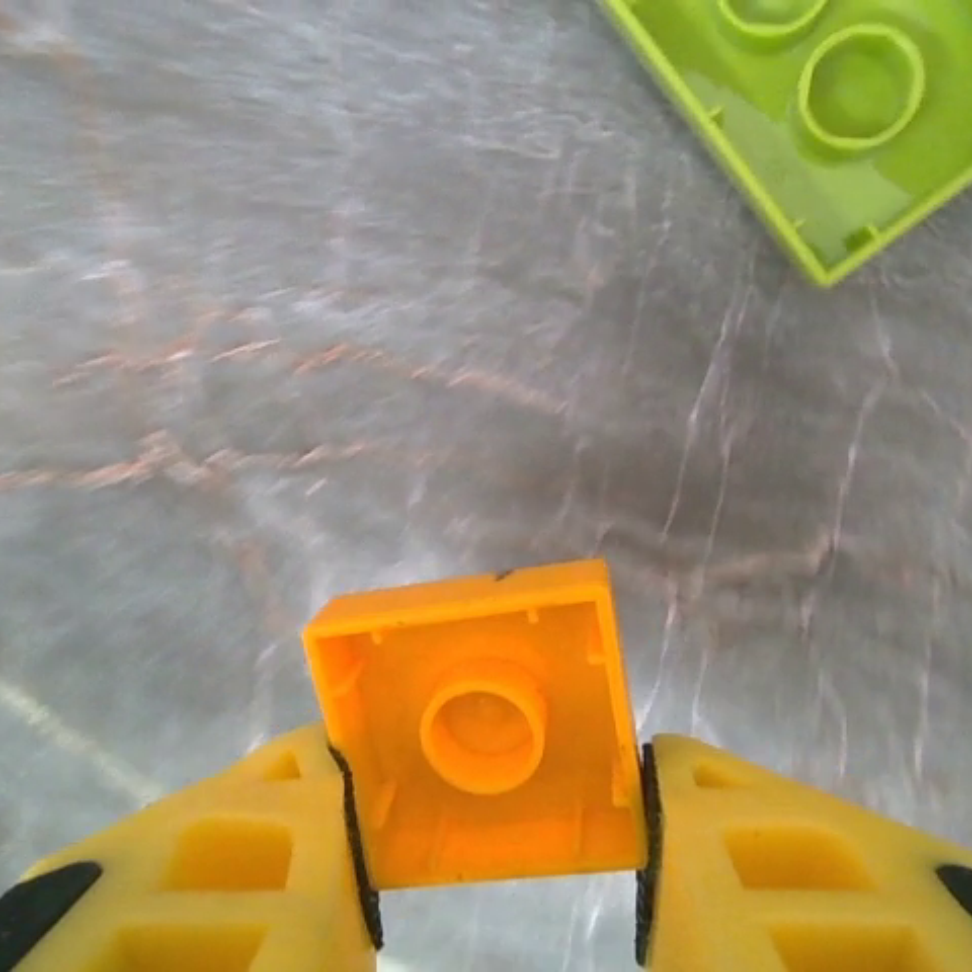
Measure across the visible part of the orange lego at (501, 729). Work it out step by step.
Physical span ≈ 3.1 cm
Endpoints: (340, 753), (631, 711)
Apparent span = sqrt((631 - 340)^2 + (753 - 711)^2) = 294 px
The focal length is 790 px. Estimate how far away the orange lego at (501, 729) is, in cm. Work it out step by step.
Depth = focal length * physical span / apparent span = 790 * 3.1 / 294 = 8.3 cm
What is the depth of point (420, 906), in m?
0.135
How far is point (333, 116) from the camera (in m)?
0.114
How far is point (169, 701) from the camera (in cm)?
14.0
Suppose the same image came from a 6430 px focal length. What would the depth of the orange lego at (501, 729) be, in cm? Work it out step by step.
Depth = focal length * physical span / apparent span = 6430 * 3.1 / 294 = 67.8 cm
